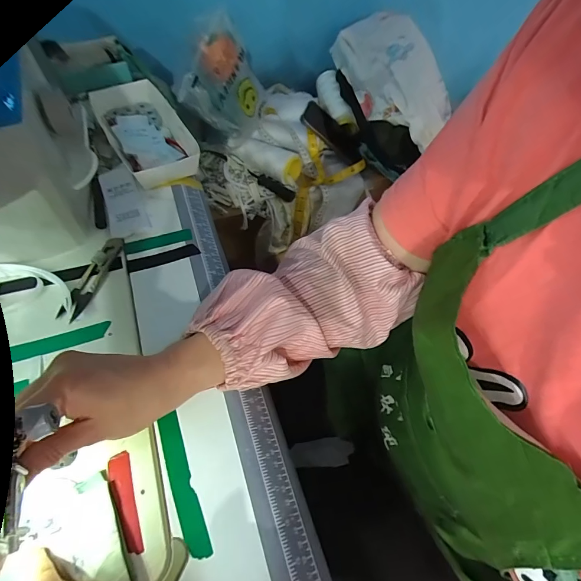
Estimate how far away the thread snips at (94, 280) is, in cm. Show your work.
Opposite edges: (123, 239), (69, 321)
True span ~ 10.4 cm
Span in the image = sqrt((123 - 69)**2 + (321 - 239)**2) = 98 px
Focal length ~ 350 px
Distance from the camera = focal length * true span / span in the image = 350 * 10.4 / 98 = 37.1 cm
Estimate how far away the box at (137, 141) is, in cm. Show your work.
Opposite edges: (113, 86), (179, 180)
True span ~ 15.5 cm
Span in the image = sqrt((179 - 113)**2 + (180 - 86)**2) = 115 px
Distance from the camera = focal length * true span / span in the image = 350 * 15.5 / 115 = 47.2 cm
